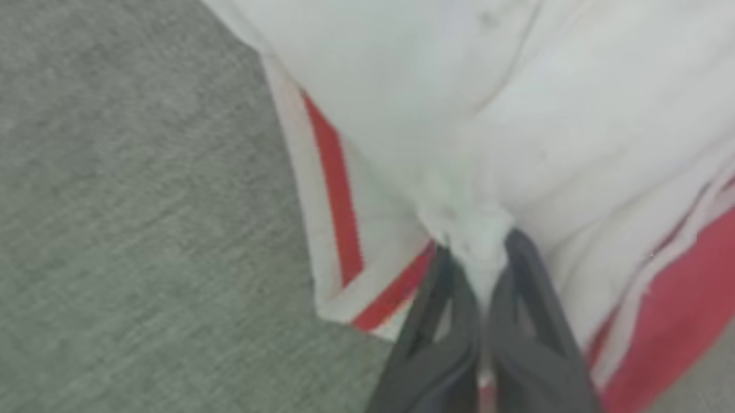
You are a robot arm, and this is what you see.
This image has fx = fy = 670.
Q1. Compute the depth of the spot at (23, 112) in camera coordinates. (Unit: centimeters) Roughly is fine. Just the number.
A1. 11

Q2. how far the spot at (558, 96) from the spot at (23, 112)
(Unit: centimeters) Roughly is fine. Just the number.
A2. 8

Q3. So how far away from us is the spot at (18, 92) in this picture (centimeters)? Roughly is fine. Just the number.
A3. 11

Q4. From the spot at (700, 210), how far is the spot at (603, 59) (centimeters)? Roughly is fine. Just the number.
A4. 3

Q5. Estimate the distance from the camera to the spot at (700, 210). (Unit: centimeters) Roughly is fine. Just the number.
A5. 11

